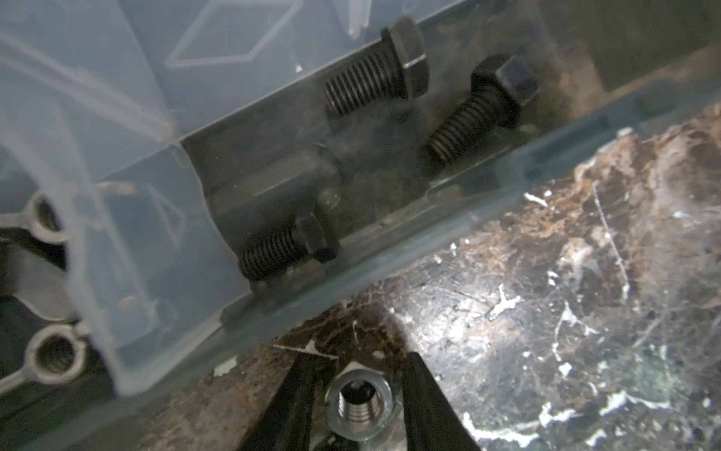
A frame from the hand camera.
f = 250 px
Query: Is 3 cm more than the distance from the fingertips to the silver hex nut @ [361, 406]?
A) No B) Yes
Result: B)
